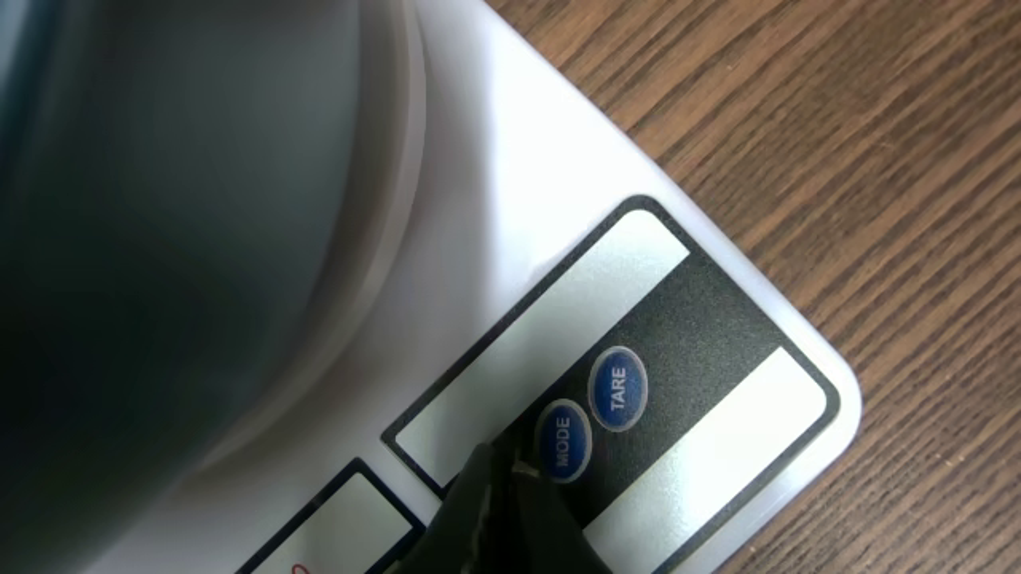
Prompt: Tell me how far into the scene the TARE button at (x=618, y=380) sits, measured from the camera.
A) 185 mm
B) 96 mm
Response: B

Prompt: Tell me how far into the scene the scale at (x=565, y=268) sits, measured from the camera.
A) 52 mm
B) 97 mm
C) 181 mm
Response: B

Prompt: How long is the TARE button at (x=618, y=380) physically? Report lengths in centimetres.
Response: 1.6 cm

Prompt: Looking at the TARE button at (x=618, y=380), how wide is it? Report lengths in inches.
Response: 0.4 in

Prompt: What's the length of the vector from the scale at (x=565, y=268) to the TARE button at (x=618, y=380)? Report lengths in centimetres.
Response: 2.3 cm

